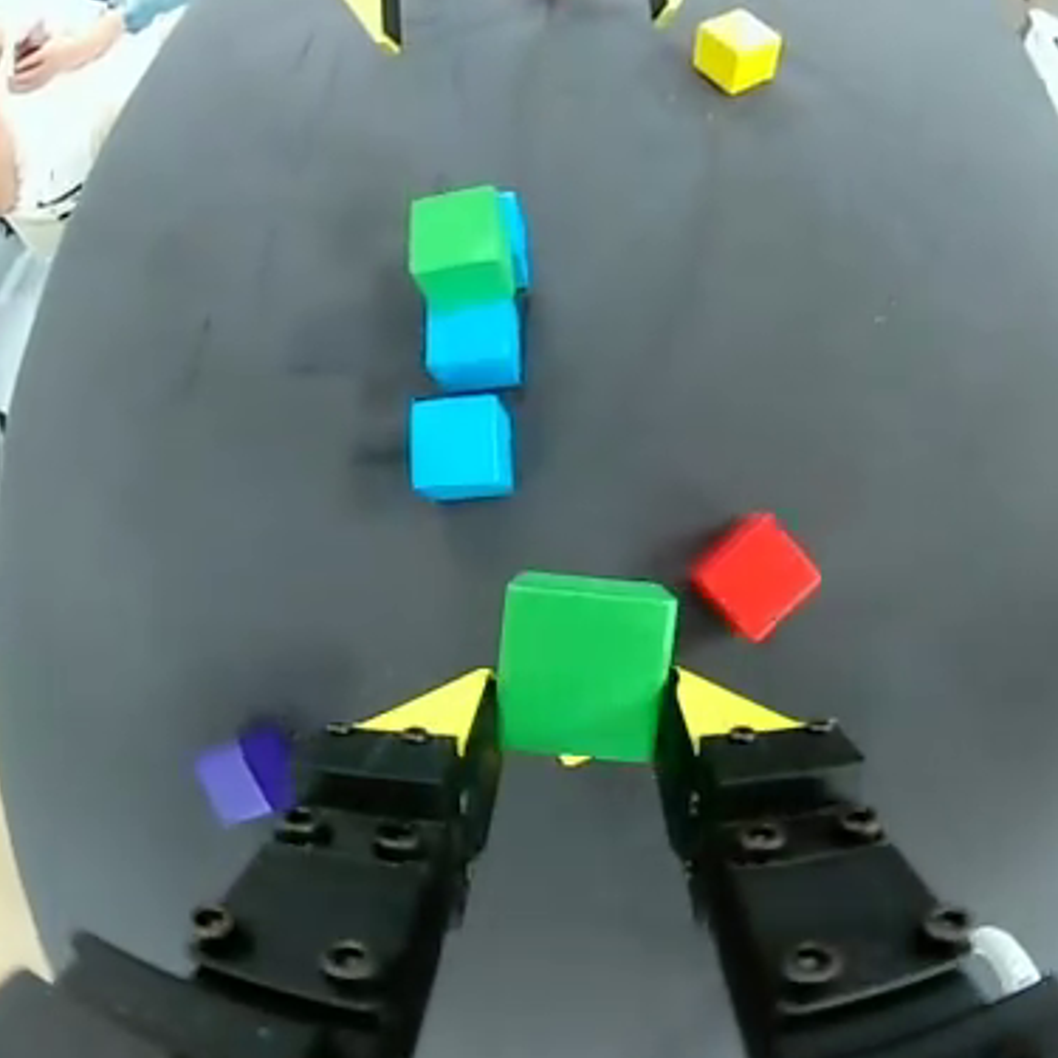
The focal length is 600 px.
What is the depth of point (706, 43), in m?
0.241
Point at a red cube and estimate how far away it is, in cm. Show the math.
Position in the image: (757, 576)
Opposite edges: (717, 614), (791, 540)
Size in the image = √((791 − 717)² + (614 − 540)²) = 105 px
True size ≈ 3.4 cm
Depth = focal length × true size / size in the image = 600 × 3.4 / 105 = 19.4 cm
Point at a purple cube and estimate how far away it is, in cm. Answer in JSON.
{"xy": [241, 777], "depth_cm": 17.7}
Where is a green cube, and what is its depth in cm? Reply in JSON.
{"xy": [585, 664], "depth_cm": 9.8}
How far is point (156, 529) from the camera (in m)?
0.230
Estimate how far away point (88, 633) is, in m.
0.221
